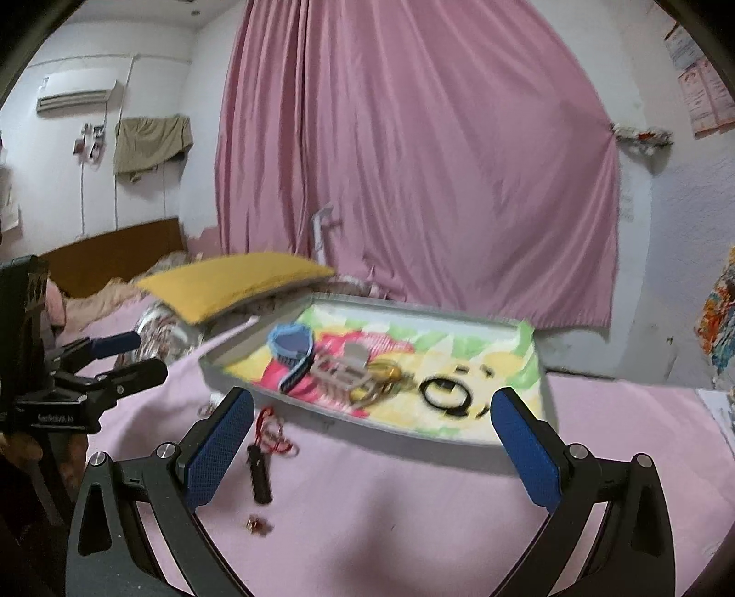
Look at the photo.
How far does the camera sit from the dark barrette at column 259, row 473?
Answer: 0.182 m
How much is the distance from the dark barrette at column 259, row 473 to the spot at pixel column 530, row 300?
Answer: 1.324 m
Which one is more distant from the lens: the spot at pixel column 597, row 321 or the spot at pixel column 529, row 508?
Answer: The spot at pixel column 597, row 321
